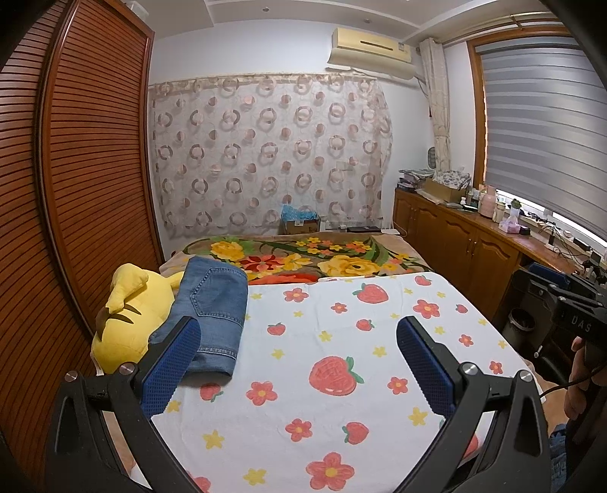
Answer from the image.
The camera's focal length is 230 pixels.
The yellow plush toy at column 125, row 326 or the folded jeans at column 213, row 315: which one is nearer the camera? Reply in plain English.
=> The nearer to the camera, of the yellow plush toy at column 125, row 326 and the folded jeans at column 213, row 315, is the folded jeans.
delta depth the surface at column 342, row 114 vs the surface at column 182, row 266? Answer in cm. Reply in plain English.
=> From the camera, the surface at column 342, row 114 is more distant than the surface at column 182, row 266 by 76.0 cm.
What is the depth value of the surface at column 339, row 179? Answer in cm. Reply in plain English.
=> Seen from the camera, the surface at column 339, row 179 lies at a depth of 205.2 cm.
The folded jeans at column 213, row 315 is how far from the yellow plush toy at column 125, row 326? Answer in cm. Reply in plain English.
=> The straight-line distance between the yellow plush toy at column 125, row 326 and the folded jeans at column 213, row 315 is 29.0 cm.
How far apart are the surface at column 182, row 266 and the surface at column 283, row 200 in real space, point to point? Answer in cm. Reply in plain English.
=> As the crow flies, the surface at column 182, row 266 to the surface at column 283, row 200 is 124.3 cm.
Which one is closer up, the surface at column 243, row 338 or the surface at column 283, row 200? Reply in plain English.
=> In this photo, of the surface at column 243, row 338 and the surface at column 283, row 200, the one closer to the camera is the surface at column 243, row 338.
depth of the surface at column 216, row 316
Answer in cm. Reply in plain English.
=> The camera is separated from the surface at column 216, row 316 by 37.9 cm.
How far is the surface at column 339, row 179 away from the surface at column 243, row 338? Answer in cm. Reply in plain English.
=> Between the surface at column 339, row 179 and the surface at column 243, row 338, the distance is 192.8 cm.
